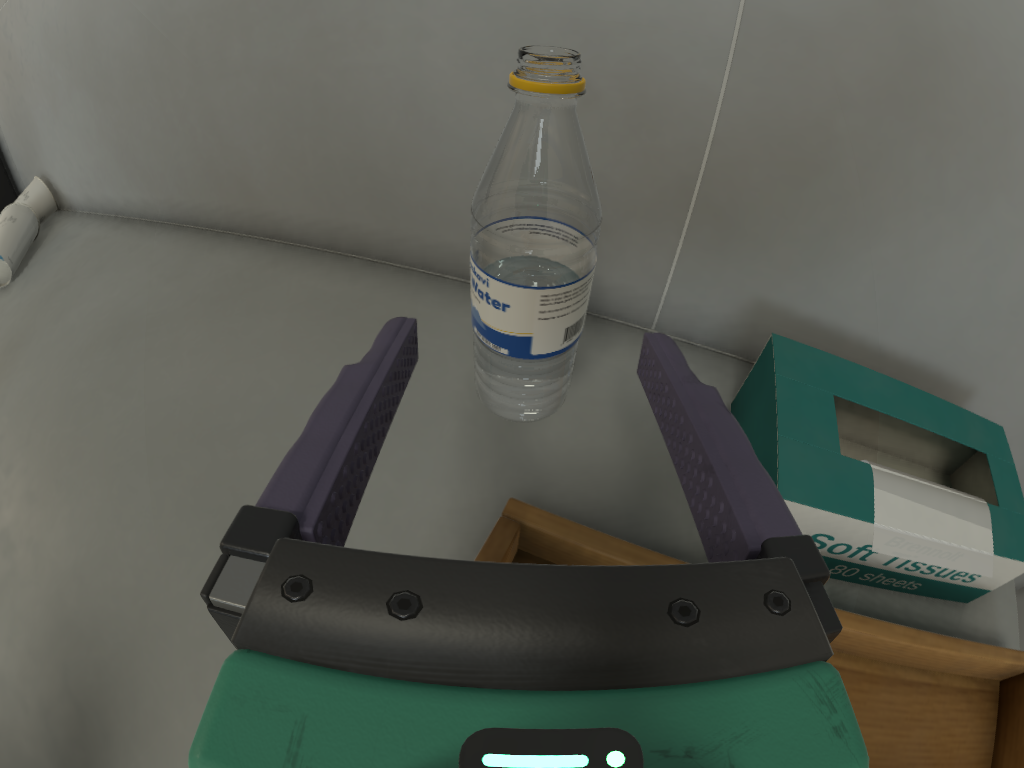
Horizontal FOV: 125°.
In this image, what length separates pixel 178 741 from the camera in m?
0.152

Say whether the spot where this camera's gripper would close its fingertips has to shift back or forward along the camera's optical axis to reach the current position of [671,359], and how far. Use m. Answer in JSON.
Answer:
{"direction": "back", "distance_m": 0.023}

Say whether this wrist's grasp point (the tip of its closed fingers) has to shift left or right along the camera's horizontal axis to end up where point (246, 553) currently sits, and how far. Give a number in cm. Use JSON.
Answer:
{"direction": "left", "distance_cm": 5.2}

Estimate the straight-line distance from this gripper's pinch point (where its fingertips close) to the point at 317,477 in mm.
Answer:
98

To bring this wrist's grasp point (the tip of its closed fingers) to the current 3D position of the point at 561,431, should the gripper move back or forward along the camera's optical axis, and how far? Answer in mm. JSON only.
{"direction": "forward", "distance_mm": 129}

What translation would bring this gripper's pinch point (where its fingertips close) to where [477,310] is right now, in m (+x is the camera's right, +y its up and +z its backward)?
(-0.025, 0.025, -0.076)

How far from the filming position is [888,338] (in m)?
0.275

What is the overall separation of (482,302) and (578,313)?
5.0 centimetres

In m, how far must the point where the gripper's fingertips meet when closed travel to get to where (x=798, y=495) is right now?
0.147

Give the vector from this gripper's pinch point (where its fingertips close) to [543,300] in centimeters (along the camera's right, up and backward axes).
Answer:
(0.8, 2.5, -5.0)

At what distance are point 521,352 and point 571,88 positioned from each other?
134 mm

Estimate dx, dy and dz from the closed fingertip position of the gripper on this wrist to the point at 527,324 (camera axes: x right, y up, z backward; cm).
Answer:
(0.1, 1.5, -6.2)

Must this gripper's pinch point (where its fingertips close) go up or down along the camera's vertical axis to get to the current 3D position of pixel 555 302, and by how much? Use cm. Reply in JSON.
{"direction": "up", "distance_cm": 2.5}

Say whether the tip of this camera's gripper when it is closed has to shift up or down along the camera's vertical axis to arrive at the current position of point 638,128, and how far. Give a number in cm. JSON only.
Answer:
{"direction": "up", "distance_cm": 14.1}

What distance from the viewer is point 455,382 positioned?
318 mm

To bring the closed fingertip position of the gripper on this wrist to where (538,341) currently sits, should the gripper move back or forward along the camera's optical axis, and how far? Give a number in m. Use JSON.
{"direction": "forward", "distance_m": 0.071}

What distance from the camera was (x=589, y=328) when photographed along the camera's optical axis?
0.358 meters

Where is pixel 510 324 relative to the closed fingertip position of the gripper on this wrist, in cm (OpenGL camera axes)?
(-0.7, 1.6, -6.4)

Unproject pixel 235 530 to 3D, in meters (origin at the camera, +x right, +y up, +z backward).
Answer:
(-0.049, -0.026, -0.070)
